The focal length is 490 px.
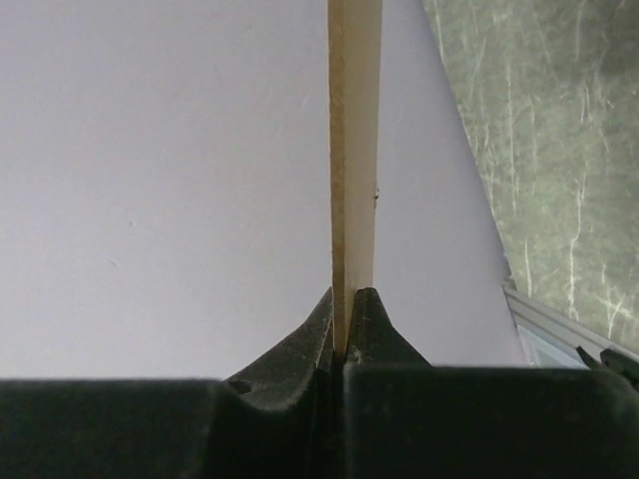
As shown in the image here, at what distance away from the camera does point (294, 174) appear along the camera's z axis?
0.593m

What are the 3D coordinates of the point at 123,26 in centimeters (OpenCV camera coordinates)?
(-20.3, -22.3, 52.5)

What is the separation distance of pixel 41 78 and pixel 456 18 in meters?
0.435

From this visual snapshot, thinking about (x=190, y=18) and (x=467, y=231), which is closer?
(x=190, y=18)

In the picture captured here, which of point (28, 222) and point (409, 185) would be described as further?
point (409, 185)

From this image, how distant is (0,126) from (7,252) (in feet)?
0.430

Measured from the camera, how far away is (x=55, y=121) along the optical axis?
1.743 feet

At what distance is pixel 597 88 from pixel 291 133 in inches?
13.26

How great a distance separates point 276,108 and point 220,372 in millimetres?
333

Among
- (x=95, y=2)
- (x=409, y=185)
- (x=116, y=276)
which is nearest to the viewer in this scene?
(x=95, y=2)

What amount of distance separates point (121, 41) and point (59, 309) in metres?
0.300

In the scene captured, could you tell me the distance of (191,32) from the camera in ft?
1.769

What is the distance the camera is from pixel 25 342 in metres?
0.570

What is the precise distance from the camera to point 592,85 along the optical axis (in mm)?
363

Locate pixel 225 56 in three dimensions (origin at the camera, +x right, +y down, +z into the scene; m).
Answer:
(-0.104, -0.204, 0.550)

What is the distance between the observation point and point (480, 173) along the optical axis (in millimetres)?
610

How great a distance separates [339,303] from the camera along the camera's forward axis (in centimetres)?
11.5

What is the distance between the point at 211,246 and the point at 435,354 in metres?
0.349

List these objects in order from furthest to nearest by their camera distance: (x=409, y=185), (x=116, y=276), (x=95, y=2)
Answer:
1. (x=409, y=185)
2. (x=116, y=276)
3. (x=95, y=2)

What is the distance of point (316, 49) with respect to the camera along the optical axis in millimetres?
567

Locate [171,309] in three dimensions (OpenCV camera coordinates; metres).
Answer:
(-0.174, 0.083, 0.598)

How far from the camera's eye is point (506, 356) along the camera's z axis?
28.41 inches

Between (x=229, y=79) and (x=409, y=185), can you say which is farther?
(x=409, y=185)
